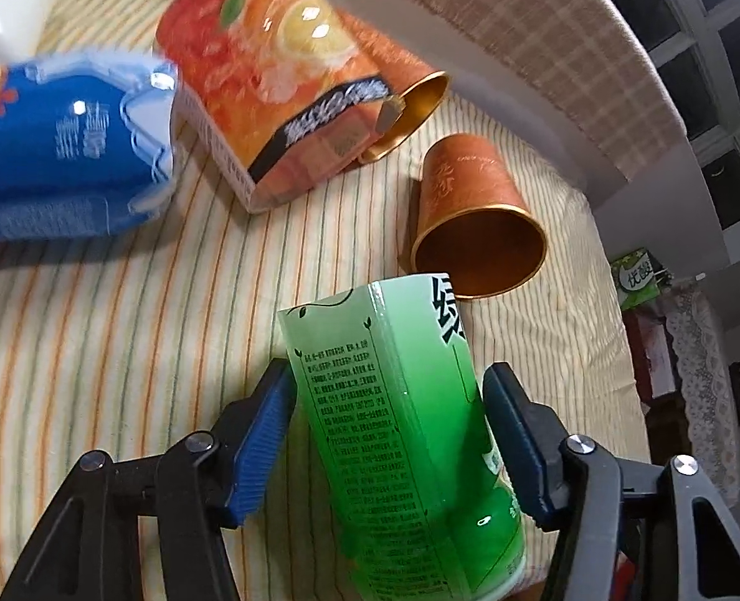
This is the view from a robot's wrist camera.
the depth at pixel 276,540? About 12.3 centimetres.
the depth at pixel 332,74? About 11.4 centimetres.
the depth at pixel 600,84? About 31.4 centimetres.
the depth at pixel 233,450? About 7.8 centimetres.
the depth at pixel 166,51? About 11.4 centimetres.
the depth at pixel 244,145? About 12.1 centimetres.
Is the separation between pixel 707,178 and the camera under 76 centimetres? No.
